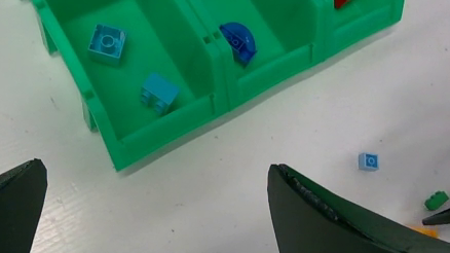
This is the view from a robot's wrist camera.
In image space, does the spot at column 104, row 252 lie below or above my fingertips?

Below.

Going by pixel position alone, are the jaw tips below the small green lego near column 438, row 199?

No.

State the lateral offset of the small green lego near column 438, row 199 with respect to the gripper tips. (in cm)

Right by 28.3 cm.

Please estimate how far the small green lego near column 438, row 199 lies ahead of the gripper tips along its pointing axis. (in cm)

~12.5 cm.

